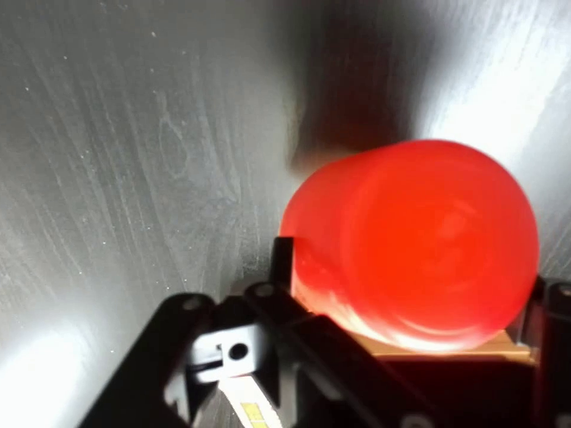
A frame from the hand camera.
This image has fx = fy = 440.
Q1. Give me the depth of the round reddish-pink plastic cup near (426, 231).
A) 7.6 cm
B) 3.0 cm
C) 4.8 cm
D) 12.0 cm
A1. D)

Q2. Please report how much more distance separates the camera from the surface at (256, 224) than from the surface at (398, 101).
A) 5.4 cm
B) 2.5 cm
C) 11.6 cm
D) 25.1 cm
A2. A)

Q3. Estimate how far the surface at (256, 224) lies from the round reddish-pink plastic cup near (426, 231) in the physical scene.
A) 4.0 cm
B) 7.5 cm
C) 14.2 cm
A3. C)

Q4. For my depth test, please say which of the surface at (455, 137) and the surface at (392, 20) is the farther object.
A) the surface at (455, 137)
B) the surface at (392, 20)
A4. A)

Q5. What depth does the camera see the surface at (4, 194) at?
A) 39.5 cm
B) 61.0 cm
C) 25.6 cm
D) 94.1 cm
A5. C)

